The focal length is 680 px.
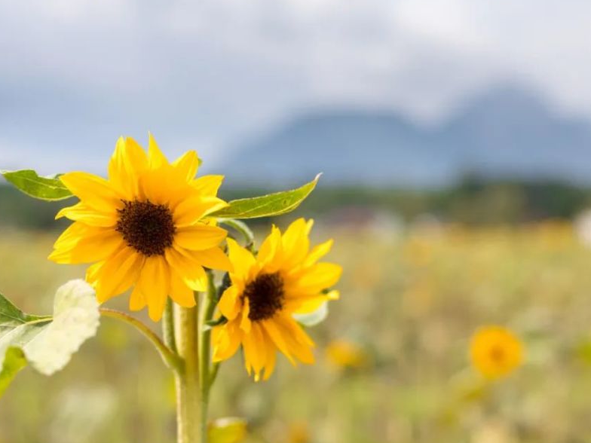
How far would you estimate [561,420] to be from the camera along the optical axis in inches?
115

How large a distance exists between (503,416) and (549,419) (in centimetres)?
45

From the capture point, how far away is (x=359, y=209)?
116 feet

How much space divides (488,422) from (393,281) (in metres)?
2.11

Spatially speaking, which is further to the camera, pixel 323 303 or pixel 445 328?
pixel 445 328

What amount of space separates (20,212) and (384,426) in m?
23.3

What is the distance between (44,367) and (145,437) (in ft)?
8.18

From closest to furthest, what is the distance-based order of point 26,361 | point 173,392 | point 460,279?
point 26,361, point 173,392, point 460,279

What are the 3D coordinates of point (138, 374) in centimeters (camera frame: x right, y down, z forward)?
(-76, 73, 325)

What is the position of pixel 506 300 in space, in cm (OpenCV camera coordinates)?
(136, 51, 443)

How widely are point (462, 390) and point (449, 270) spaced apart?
309cm

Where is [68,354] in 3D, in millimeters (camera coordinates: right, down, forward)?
(-124, 73, 367)

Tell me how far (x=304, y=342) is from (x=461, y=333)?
3.81 m

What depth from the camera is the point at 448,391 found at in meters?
3.30

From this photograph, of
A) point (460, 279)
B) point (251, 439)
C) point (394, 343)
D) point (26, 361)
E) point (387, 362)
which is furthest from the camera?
point (460, 279)

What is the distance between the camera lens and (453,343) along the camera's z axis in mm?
3990

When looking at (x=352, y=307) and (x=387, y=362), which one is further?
(x=352, y=307)

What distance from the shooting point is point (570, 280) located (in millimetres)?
4911

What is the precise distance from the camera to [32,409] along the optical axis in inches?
109

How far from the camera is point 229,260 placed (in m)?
0.50

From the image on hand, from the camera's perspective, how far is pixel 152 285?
1.66ft

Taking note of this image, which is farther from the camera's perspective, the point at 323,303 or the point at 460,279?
the point at 460,279

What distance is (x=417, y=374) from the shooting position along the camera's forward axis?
146 inches
